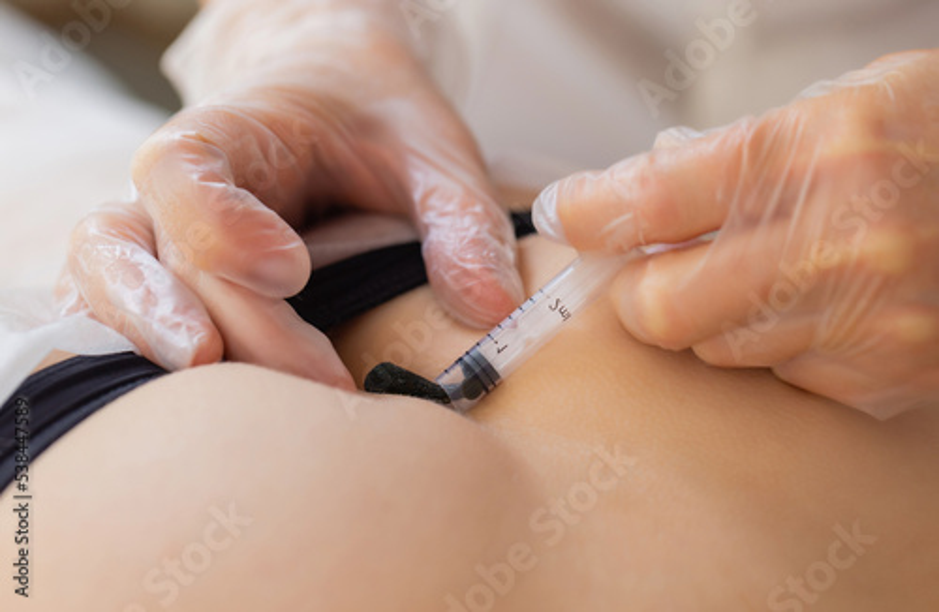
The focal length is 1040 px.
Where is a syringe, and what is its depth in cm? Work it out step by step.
Pixel: (528, 327)
Edges: (449, 397), (641, 248)
Apparent size = sqrt((641 - 449)^2 + (397 - 248)^2) = 243 px
Real size: about 4.7 cm
Depth = focal length * real size / apparent size = 1040 * 4.7 / 243 = 20.1 cm
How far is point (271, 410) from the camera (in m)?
0.170
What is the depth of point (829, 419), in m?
0.189
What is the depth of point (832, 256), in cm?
18.4
